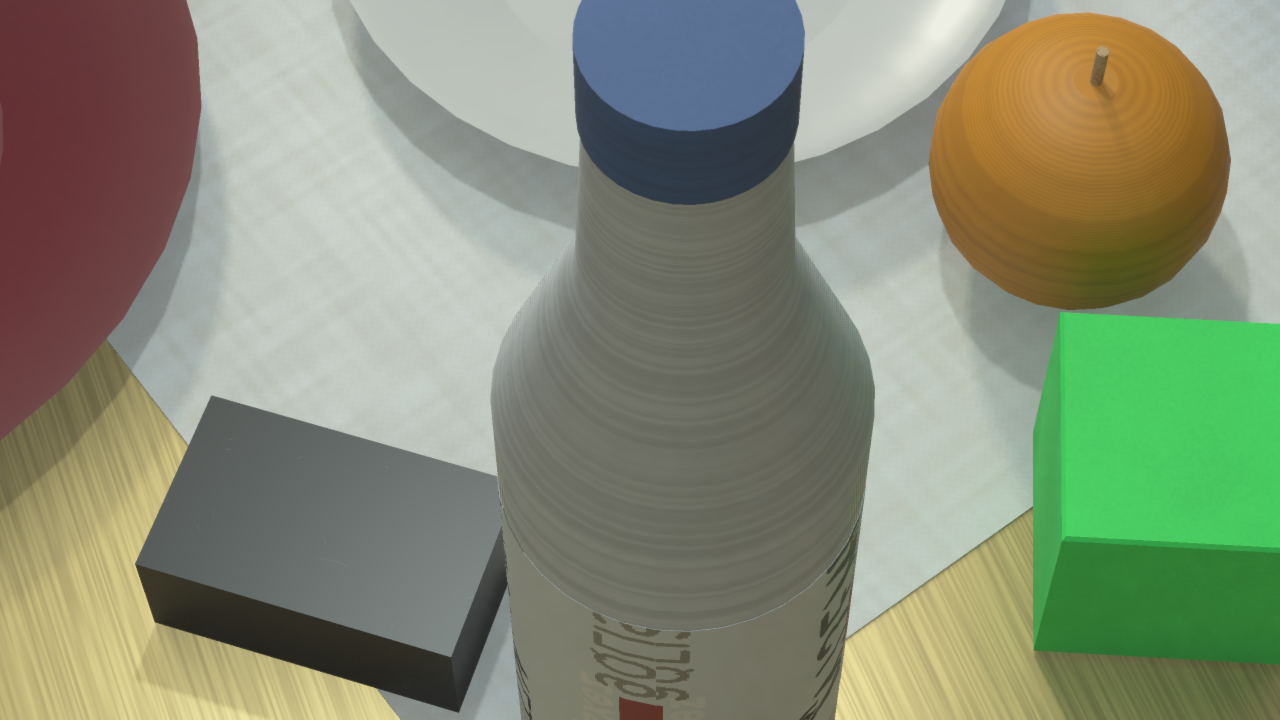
1. Distance of the bottle near column 682, row 393 from the lens?
(a) 0.894 metres
(b) 1.876 metres
(c) 0.426 metres
c
2. Please tell me the depth of the point at column 551, row 244 as seen from the camera.
(a) 0.993 metres
(b) 0.641 metres
(c) 0.414 metres
b
3. I'd like the distance from the camera to the block near column 329, row 553.
(a) 0.299 metres
(b) 0.574 metres
(c) 1.101 metres
b
4. Along the viewing direction, how far away is the point at column 33, row 547?
(a) 1.200 metres
(b) 0.605 metres
(c) 0.305 metres
b
5. Find the distance between the point at column 480, row 233 and the camera.
(a) 0.302 metres
(b) 1.365 metres
(c) 2.899 metres
(d) 0.642 metres
d
